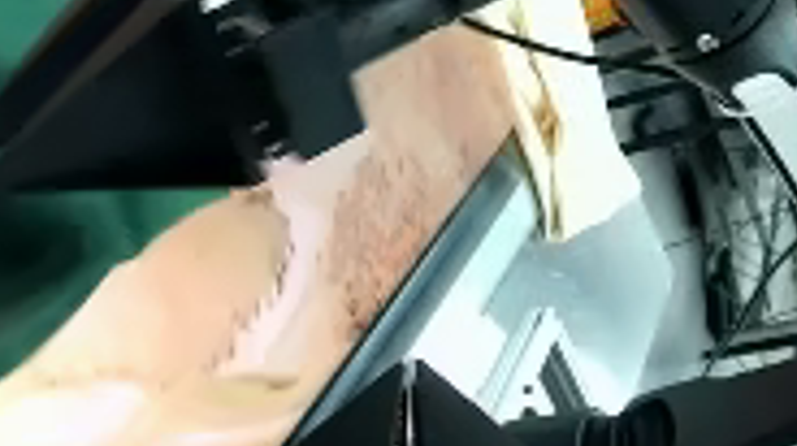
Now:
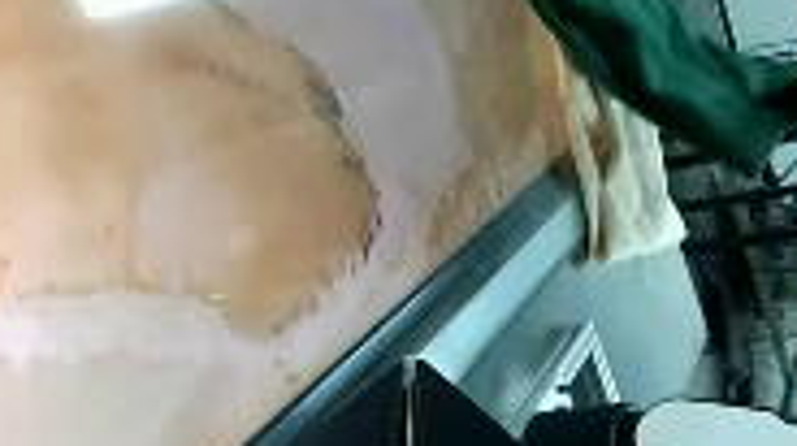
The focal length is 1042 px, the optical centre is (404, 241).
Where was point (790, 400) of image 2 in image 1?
[768, 265]
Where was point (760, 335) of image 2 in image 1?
[735, 207]
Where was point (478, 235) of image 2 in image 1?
[431, 249]
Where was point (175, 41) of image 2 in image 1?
hidden
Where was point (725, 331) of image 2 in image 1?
[701, 207]
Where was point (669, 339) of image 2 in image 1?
[635, 291]
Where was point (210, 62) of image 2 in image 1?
hidden
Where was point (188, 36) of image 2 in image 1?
hidden
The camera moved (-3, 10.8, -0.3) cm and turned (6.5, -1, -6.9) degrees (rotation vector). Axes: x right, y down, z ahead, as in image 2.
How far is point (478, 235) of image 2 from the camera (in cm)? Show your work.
Same point in image 1: (431, 249)
Lens distortion: small
Corrected for the turn = (431, 249) rotated by (-6.5, 1, 6.9) degrees = (441, 372)
Disparity in y = 372 - 235 = 137 px
Pixels from centre = 372 - 241 = 131 px
Depth = (focal length * move down - pixels from centre * move ahead) / disparity = (1042 * 10.8 - 131 * (-0.3)) / 137 = (11253.6 - (-39.3)) / 137 = 11292.9 / 137 = 82.4 cm
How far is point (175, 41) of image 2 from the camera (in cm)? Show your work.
Same point in image 1: hidden, so can't triangulate
Depth by eye ~ 55.9 cm
